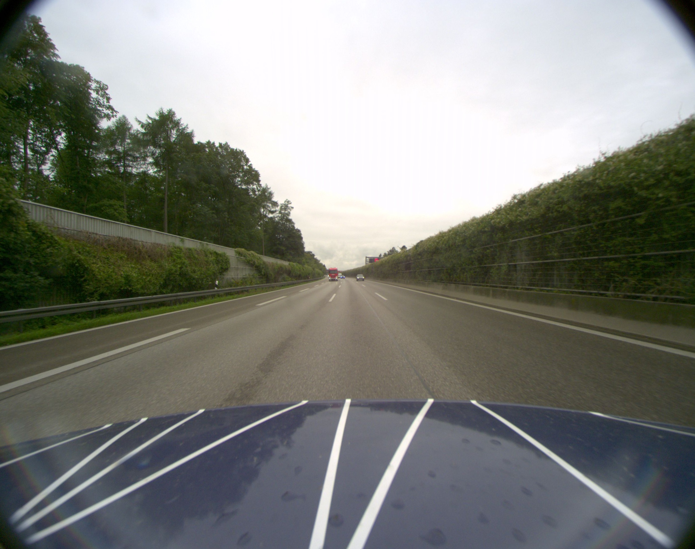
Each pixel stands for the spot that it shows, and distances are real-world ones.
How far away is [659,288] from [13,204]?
57.3 ft

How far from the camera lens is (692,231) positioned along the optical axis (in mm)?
5028

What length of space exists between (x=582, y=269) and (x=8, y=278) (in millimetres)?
17465

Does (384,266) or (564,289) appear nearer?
(564,289)

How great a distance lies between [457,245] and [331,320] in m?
10.4

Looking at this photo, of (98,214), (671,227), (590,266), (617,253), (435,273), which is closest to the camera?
(671,227)

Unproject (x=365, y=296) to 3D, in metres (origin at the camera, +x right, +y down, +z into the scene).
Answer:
(1.26, 1.45, 18.37)

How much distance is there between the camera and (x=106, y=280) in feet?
33.8

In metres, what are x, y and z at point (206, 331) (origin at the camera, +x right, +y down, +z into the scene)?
(-4.56, 1.74, 7.80)

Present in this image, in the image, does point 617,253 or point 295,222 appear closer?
point 617,253

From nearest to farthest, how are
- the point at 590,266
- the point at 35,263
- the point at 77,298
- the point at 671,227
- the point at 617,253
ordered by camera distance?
the point at 671,227, the point at 617,253, the point at 590,266, the point at 35,263, the point at 77,298

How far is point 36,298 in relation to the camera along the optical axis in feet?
26.5

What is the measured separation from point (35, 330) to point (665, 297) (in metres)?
18.3

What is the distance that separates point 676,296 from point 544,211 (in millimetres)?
4013

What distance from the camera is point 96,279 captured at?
983cm

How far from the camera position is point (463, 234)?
1487 cm

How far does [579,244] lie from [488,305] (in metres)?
4.23

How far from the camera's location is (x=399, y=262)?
3434 centimetres

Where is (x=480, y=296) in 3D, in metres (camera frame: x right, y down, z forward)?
(6.51, 0.96, 12.10)

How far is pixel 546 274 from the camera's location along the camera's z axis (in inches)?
356

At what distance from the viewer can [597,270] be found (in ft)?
23.5

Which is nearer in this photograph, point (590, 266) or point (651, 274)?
point (651, 274)

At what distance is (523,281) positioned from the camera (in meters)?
10.2
